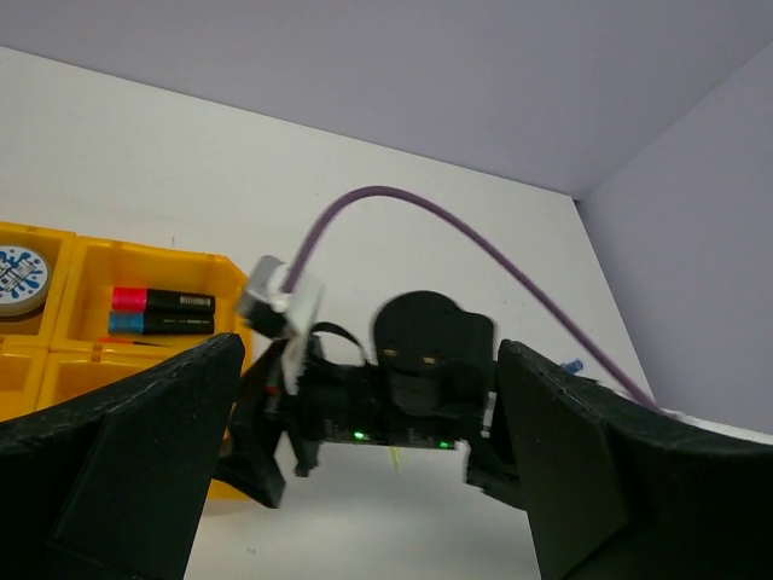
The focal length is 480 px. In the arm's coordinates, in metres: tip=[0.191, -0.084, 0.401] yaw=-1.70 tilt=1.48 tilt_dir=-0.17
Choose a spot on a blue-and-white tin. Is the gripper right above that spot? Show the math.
Blue-and-white tin: at (18, 278)
Spot straight below the gripper: (191, 518)
Error right in the image ≈ -0.194 m
Error up in the image ≈ 0.168 m
Image right, in the arm's axes = (cos(yaw), sin(yaw)) = (cos(-1.70), sin(-1.70)) = (-0.129, -0.992)
Image up, in the arm's axes = (-sin(yaw), cos(yaw)) = (0.992, -0.129)
Move = error right · image right + error up · image up = -0.194 · (-0.129, -0.992) + 0.168 · (0.992, -0.129) = (0.192, 0.171) m
Goal = tip + move = (0.191, -0.084) + (0.192, 0.171) = (0.383, 0.087) m
Length of the move = √(0.192² + 0.171²) = 0.257 m
Lined up (within 0.02 m)? 0.257 ≥ 0.02, so no
